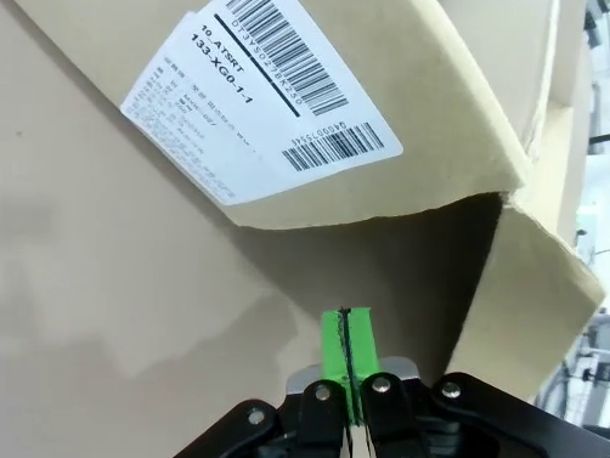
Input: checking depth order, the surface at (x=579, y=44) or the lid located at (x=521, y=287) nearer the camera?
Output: lid located at (x=521, y=287)
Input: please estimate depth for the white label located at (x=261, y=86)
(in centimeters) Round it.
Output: 10
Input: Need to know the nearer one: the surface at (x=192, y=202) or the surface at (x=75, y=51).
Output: surface at (x=75, y=51)
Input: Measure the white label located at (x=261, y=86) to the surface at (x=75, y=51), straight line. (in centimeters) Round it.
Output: 8
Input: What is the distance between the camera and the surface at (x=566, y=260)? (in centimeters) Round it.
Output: 9
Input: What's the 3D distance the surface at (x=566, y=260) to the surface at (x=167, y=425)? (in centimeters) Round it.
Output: 15
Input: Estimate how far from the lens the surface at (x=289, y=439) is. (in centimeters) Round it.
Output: 10
